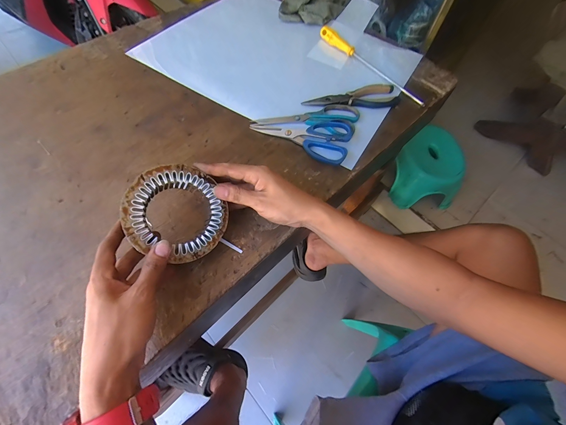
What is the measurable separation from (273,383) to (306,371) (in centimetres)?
11.8

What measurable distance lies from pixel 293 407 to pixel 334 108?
89.2 centimetres

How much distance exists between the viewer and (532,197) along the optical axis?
43.27 inches

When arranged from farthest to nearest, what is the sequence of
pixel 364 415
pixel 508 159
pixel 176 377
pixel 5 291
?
pixel 508 159
pixel 176 377
pixel 364 415
pixel 5 291

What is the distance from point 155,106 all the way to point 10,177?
0.256 metres

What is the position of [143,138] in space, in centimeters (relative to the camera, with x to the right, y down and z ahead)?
(-24.9, -13.3, 45.2)

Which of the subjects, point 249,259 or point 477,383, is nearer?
point 249,259

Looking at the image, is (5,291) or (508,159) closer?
(5,291)

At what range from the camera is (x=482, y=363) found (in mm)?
403

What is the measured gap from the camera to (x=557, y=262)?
91.8cm

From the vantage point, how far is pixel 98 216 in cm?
37.8

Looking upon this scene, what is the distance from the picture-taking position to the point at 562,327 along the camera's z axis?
0.786 feet

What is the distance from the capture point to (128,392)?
222 mm

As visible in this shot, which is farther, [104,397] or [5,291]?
[5,291]

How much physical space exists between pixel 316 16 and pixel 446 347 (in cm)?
78.5

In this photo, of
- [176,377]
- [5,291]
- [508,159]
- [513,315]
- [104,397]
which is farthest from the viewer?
[508,159]

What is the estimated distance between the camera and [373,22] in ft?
2.845

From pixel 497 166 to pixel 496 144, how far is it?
0.098 m

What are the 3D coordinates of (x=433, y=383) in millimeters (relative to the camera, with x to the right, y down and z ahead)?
(237, 271, 400)

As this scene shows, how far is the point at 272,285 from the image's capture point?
100.0 centimetres

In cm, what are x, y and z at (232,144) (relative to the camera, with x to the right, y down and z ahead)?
(-9.0, -12.1, 45.2)

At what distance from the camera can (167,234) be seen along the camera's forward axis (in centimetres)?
36.9

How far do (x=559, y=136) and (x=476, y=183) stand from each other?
29.5cm
